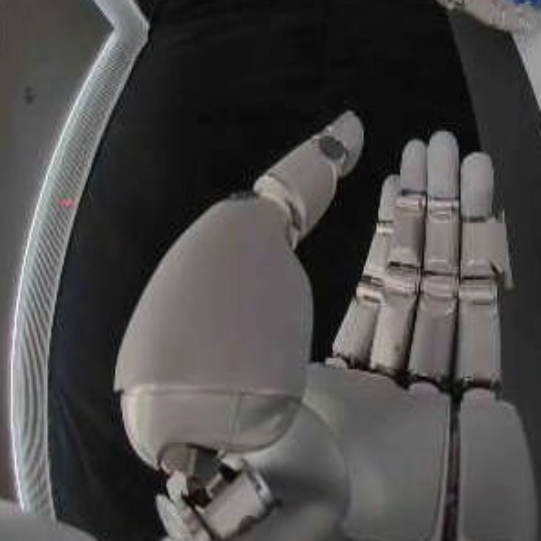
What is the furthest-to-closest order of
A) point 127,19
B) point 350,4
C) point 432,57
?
point 127,19 → point 350,4 → point 432,57

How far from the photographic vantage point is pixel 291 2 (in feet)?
2.81

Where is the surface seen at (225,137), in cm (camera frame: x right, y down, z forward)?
(-16.7, -36.6, 82.6)

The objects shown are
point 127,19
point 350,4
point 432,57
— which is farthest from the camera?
point 127,19

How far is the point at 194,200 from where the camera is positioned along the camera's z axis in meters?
0.82

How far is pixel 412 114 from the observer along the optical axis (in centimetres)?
57.4

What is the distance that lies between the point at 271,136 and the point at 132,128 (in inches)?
31.99

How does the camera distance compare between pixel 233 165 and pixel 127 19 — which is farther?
pixel 127 19

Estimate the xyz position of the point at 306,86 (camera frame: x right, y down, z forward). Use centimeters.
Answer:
(10.7, -49.3, 73.7)

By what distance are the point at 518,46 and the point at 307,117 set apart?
2.058ft

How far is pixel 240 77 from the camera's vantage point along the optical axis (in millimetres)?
867

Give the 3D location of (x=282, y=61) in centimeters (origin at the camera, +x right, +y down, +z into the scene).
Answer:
(2.4, -62.7, 80.3)

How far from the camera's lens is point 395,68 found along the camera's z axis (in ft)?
2.02

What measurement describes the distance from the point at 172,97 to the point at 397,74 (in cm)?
97.2

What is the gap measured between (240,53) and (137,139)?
58.1cm

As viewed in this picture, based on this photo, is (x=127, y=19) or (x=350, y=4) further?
(x=127, y=19)

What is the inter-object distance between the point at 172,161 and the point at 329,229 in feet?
2.17

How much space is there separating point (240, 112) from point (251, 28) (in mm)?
428

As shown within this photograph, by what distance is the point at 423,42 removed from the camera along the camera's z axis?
58.2 centimetres

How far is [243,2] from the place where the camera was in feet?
3.24

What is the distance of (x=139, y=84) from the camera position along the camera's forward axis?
3.876 ft

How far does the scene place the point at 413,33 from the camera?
23.69 inches
